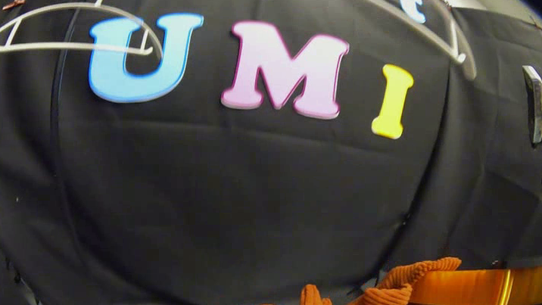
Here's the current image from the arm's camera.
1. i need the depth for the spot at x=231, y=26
0.604m
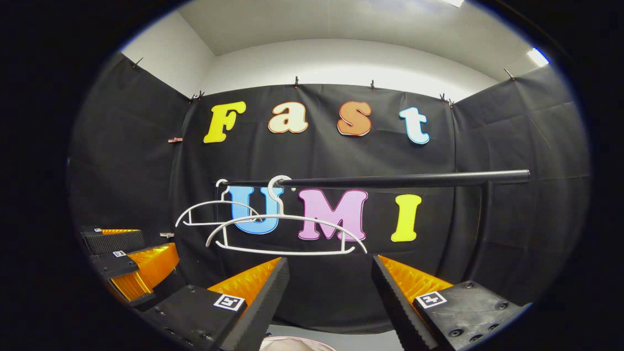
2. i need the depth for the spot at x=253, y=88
1.053m
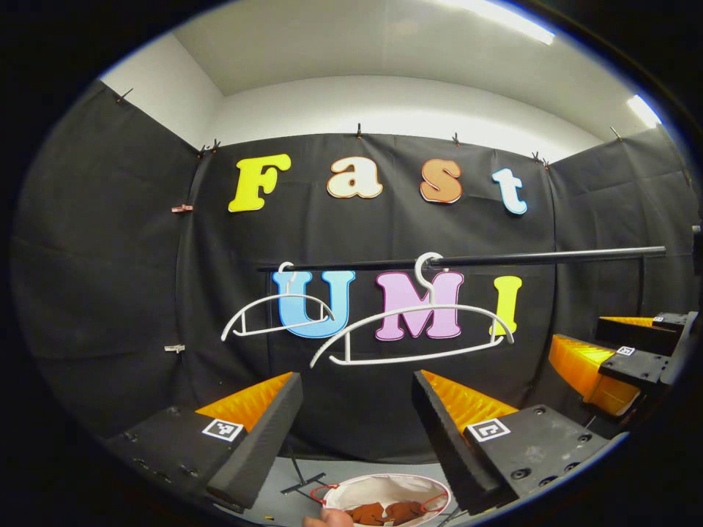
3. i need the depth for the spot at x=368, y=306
0.917m
